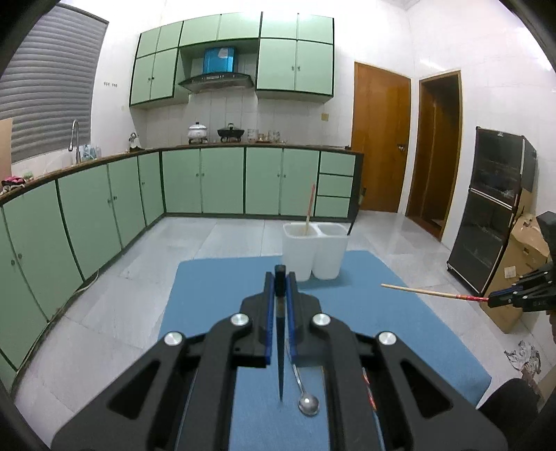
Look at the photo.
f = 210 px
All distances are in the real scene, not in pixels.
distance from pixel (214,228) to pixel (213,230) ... 6 cm
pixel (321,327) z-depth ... 7 cm
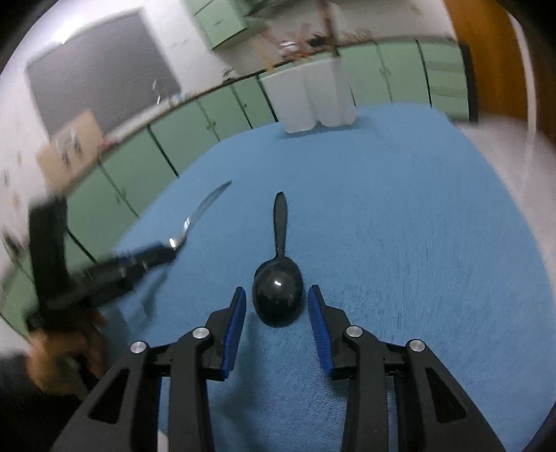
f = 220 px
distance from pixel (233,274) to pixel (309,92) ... 33 cm
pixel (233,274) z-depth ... 18 cm
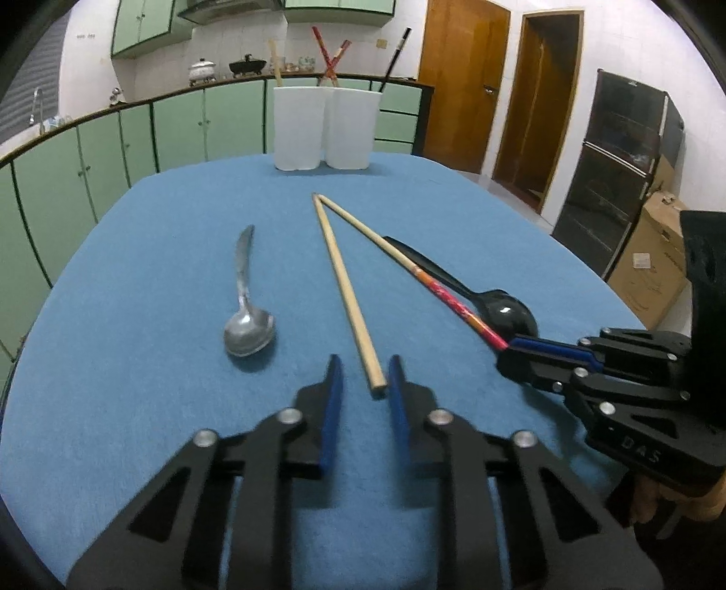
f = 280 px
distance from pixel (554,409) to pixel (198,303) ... 22 cm
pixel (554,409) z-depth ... 12 cm
